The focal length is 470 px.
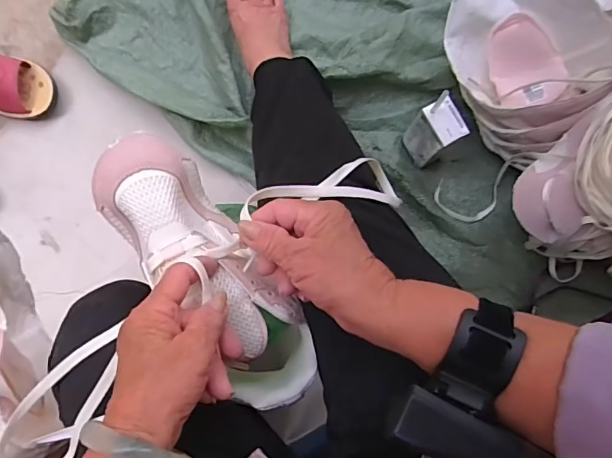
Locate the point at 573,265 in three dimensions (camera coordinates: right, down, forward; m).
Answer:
(0.398, 0.056, 0.699)

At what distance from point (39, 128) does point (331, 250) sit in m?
0.62

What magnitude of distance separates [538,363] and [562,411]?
0.03m

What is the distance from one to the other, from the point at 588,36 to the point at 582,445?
20.95 inches

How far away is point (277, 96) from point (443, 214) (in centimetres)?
31.5

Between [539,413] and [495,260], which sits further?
[495,260]

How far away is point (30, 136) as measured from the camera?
0.71 metres

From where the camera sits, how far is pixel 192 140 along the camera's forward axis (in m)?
0.70

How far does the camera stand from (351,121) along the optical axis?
27.88 inches

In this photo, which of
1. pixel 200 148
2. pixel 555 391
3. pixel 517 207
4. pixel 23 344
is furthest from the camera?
pixel 200 148

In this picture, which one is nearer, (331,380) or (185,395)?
(185,395)

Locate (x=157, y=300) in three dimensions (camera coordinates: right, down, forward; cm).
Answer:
(-9.5, 4.6, 29.6)

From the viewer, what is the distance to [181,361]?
271mm

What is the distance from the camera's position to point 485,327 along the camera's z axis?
256 millimetres

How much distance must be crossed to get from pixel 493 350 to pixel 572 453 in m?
0.06

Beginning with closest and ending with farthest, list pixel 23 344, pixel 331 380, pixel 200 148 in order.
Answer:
pixel 331 380 → pixel 23 344 → pixel 200 148

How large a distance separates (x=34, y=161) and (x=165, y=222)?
49.5cm

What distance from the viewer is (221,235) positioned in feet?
1.25

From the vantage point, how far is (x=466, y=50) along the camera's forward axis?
2.050 feet

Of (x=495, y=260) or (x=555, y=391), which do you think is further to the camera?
(x=495, y=260)

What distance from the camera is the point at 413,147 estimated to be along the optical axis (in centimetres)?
69.0

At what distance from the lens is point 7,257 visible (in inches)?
18.11

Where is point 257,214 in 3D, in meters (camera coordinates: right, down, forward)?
(-0.035, -0.010, 0.334)
